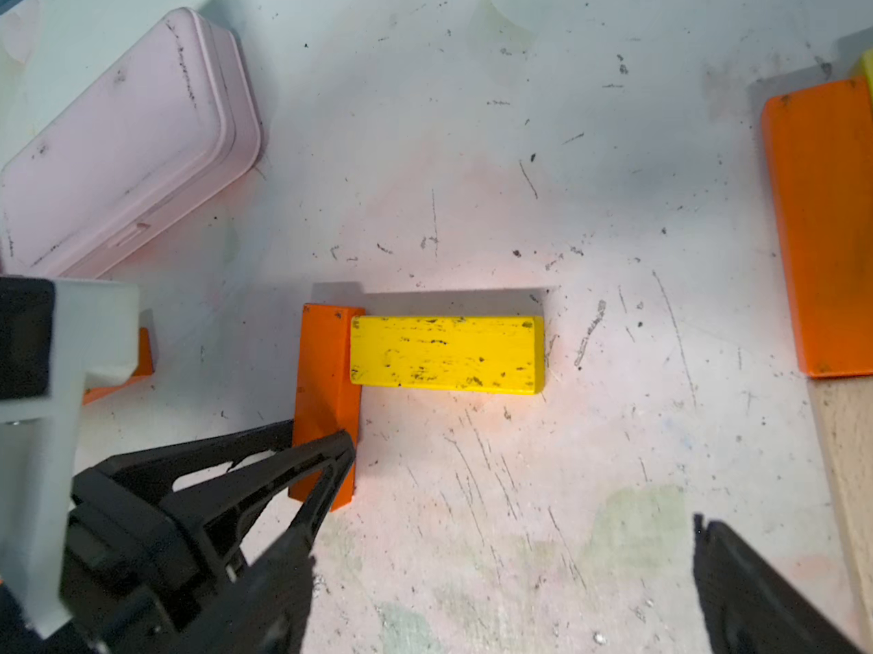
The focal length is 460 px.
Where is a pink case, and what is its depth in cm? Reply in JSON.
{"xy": [160, 133], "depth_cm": 25.0}
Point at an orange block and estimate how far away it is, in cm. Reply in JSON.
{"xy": [817, 124], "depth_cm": 15.3}
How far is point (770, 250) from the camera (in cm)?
16.9
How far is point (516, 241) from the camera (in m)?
0.206
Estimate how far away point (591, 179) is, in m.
0.195
